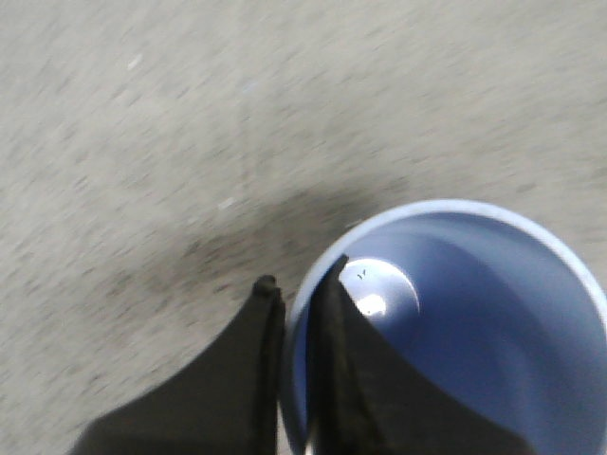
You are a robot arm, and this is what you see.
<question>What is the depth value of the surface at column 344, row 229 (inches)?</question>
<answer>About 9.2 inches from the camera.</answer>
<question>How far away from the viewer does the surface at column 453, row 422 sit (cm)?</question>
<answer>Somewhere near 6.4 centimetres.</answer>
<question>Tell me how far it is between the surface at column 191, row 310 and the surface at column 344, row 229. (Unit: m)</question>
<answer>They're about 0.085 metres apart.</answer>
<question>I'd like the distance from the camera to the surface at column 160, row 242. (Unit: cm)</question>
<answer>Looks like 22.9 centimetres.</answer>
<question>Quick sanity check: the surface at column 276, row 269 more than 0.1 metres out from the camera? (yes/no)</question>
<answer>Yes.</answer>
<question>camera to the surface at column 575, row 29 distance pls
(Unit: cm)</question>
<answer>That's 26.0 centimetres.</answer>
